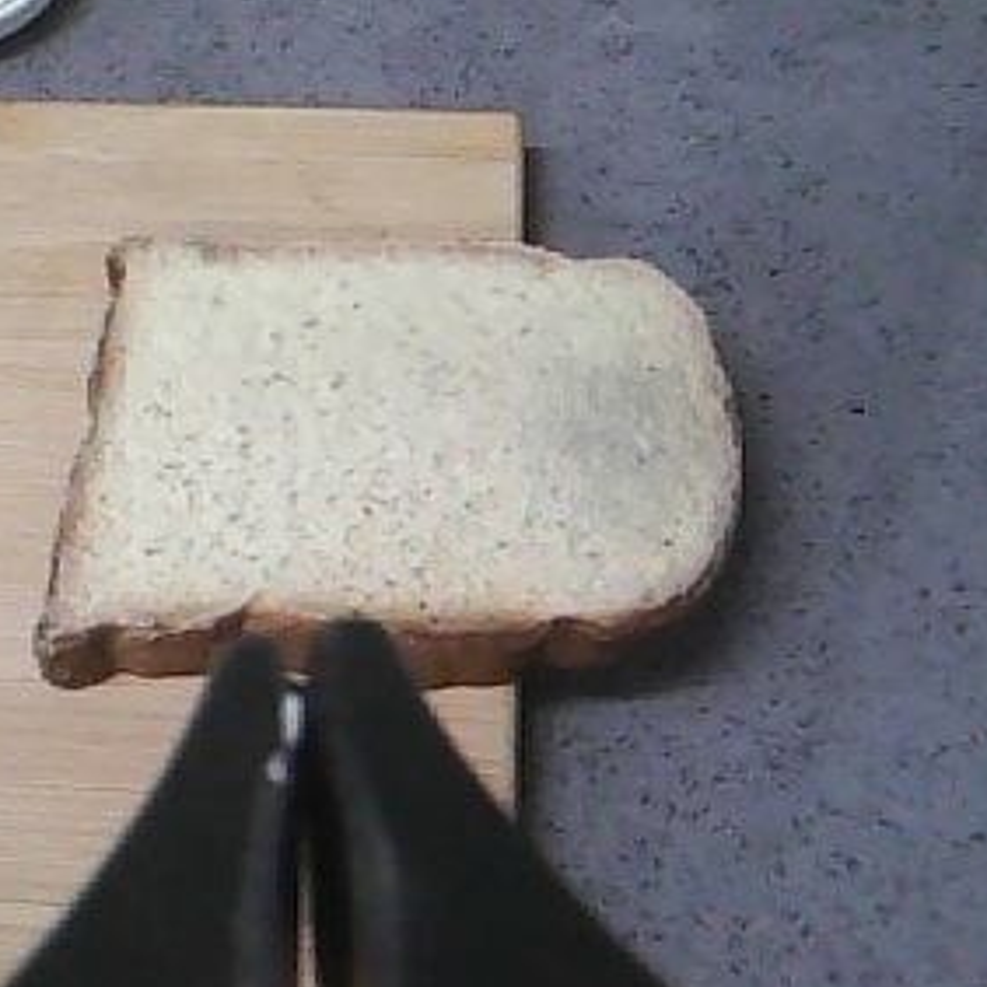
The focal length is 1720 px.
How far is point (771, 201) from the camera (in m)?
0.44
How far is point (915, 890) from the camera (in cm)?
31.9
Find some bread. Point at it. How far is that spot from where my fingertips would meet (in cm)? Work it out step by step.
Where the fingertips would meet: at (330, 765), depth ≈ 11.7 cm
Bread: at (474, 446), depth ≈ 35.6 cm
Forward = object depth - fingertip depth = 35.6 - 11.7 = 23.9 cm
Right of the fingertips ≈ 3.6 cm
Down from the fingertips ≈ 0.0 cm
Total distance = √(forward² + right² + down²) = √(23.9² + 3.6² + 0.0²) = 24.2 cm
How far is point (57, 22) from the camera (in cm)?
50.9
